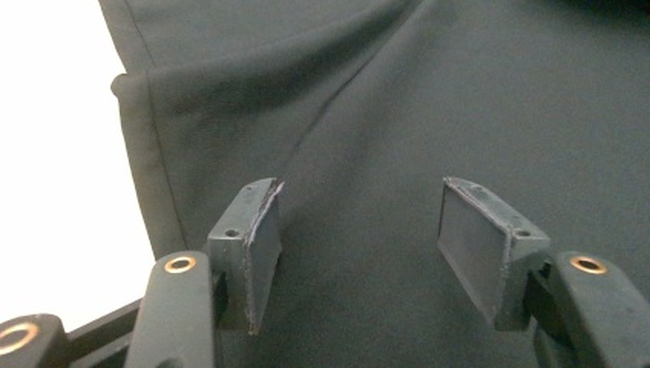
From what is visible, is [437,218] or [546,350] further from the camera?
[437,218]

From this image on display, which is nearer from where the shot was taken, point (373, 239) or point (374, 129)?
point (373, 239)

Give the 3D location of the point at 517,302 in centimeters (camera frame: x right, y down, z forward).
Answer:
(4.1, 2.5, 7.0)

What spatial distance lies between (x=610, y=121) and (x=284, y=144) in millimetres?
155

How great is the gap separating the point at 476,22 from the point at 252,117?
0.14 metres

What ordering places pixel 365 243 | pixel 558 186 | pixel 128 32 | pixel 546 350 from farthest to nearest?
pixel 128 32 > pixel 558 186 > pixel 365 243 > pixel 546 350

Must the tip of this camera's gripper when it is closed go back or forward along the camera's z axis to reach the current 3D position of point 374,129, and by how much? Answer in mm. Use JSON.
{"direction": "forward", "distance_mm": 34}

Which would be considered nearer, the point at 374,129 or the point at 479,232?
the point at 479,232

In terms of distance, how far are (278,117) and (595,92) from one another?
0.16m

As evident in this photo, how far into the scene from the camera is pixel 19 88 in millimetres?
166

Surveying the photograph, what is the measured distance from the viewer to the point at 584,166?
140 mm

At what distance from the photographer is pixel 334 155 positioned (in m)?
0.13

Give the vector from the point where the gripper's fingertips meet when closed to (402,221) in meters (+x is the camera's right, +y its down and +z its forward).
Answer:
(0.017, 0.006, 0.003)

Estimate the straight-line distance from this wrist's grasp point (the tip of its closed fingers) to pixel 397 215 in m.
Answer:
0.02

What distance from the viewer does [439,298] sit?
0.10m

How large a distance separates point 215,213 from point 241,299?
5.6cm

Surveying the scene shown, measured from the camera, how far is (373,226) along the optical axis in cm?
11.5

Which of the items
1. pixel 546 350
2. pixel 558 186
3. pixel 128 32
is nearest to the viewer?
pixel 546 350

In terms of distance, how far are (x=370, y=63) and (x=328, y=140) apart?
0.06 meters

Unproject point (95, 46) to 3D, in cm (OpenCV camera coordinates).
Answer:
(-12.5, -7.5, 18.0)

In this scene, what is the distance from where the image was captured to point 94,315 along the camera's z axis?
4.33 inches

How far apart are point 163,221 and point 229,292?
0.237 ft

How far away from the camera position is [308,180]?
0.13 m

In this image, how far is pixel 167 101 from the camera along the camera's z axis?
0.14 meters

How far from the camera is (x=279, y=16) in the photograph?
0.19 meters

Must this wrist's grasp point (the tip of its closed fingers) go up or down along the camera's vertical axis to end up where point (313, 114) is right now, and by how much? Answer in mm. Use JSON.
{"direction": "up", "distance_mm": 39}

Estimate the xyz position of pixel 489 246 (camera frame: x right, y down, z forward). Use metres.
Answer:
(0.037, 0.014, 0.074)
